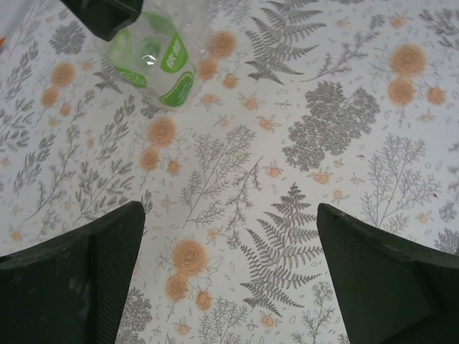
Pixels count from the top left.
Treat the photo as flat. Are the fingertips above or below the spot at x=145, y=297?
Above
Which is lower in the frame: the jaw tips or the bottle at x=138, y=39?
The jaw tips
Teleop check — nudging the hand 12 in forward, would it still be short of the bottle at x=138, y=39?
No
